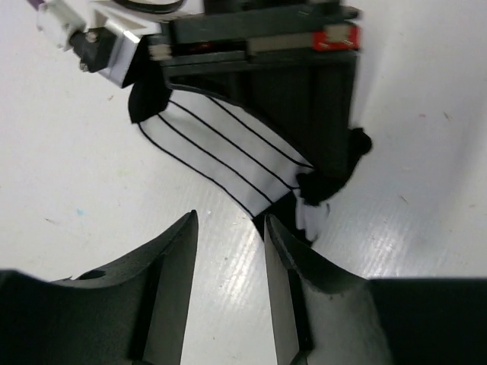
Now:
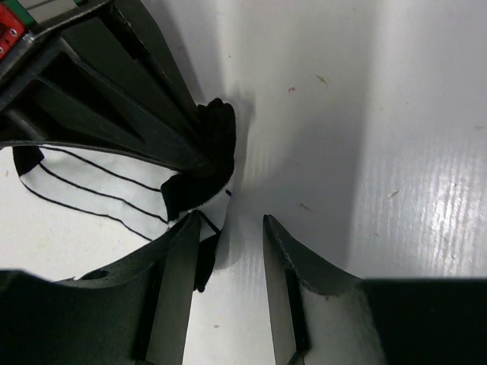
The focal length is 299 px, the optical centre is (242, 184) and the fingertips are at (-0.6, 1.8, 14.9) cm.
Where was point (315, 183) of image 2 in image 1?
[417, 185]
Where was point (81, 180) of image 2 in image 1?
[203, 143]
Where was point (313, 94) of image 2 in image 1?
[436, 124]
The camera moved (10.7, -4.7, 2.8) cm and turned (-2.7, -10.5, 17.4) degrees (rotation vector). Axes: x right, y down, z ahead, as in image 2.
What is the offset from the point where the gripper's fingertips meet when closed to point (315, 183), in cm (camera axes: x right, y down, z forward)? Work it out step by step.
In image 1: (417, 185)
Lens distortion: small
With the camera's turn undone = (417, 185) rotated by (2.7, 10.5, -17.4) degrees = (489, 101)
Disparity in x = 489 − 315 = 174 px
Pixels from centre = 489 − 242 = 247 px
Depth = (focal length × move right − pixels from centre × move ahead) / disparity = (299 × 10.7 − 247 × 2.8) / 174 = (3199.3 − 691.6) / 174 = 2507.7 / 174 = 14.4 cm
Right of the camera = (x − centre x) × depth / focal length = (315 − 242) × 14.4 / 299 = 3.5 cm
Down from the camera = (y − centre y) × depth / focal length = (183 − 184) × 14.4 / 299 = 0.0 cm
Offset = (right, down, depth) − fingertips = (3.5, 0.0, 14.4) − (-0.6, 1.8, 14.9) = (4.1, -1.8, -0.5) cm
Would the fingertips close on that exact spot? maybe
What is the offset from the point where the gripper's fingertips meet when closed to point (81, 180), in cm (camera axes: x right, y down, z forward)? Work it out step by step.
In image 1: (203, 143)
Lens distortion: small
With the camera's turn undone = (203, 143) rotated by (2.7, 10.5, -17.4) degrees = (245, 135)
Disparity in x = 245 − 81 = 164 px
Pixels from centre = 245 − 242 = 3 px
Depth = (focal length × move right − pixels from centre × move ahead) / disparity = (299 × 10.7 − 3 × 2.8) / 164 = (3199.3 − 8.4) / 164 = 3190.9 / 164 = 19.5 cm
Right of the camera = (x − centre x) × depth / focal length = (81 − 242) × 19.5 / 299 = -10.5 cm
Down from the camera = (y − centre y) × depth / focal length = (180 − 184) × 19.5 / 299 = -0.3 cm
Offset = (right, down, depth) − fingertips = (-10.5, -0.3, 19.5) − (-0.6, 1.8, 14.9) = (-9.9, -2.1, 4.6) cm
Would the fingertips close on that exact spot? no
